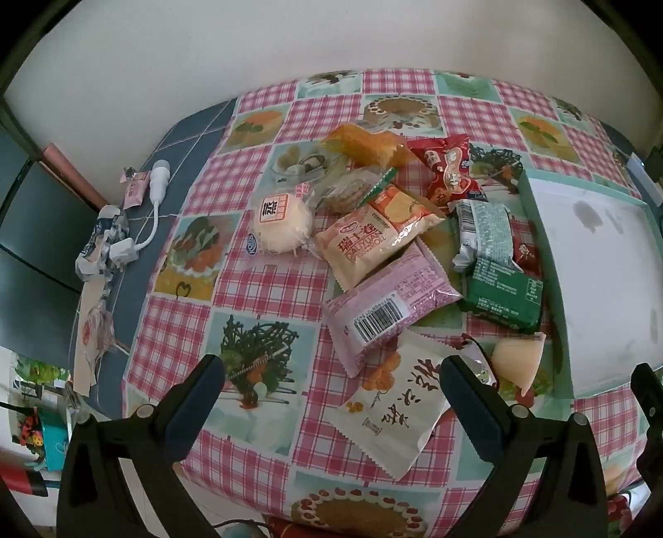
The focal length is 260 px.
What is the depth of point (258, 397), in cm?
20.0
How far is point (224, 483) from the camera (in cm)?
16.4
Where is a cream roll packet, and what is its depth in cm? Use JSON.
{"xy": [375, 242], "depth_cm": 20.0}
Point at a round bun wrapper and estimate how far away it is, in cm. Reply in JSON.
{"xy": [283, 224], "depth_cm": 21.3}
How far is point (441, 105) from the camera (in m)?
0.289
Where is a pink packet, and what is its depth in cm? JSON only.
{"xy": [390, 304], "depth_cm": 17.2}
